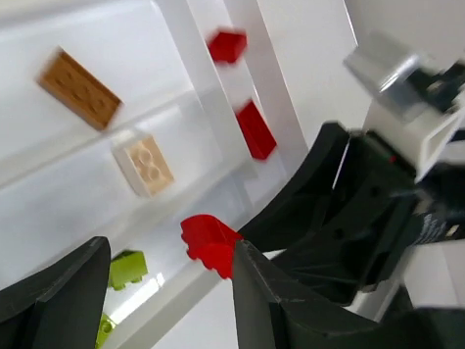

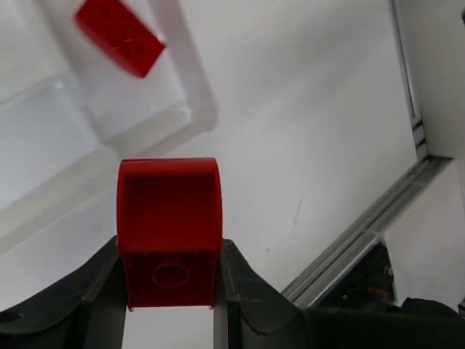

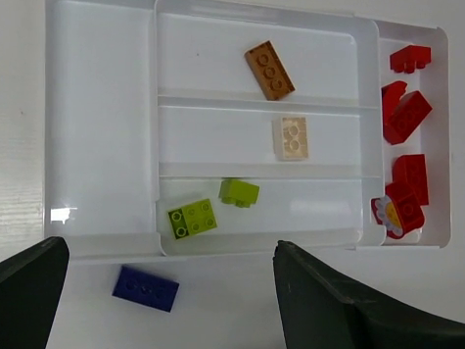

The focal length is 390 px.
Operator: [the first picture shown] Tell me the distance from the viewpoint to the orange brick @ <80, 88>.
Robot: 30.5 cm
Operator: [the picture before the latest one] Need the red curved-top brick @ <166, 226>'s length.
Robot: 5.2 cm
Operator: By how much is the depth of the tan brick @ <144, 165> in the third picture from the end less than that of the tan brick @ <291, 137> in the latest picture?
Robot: 10.1 cm
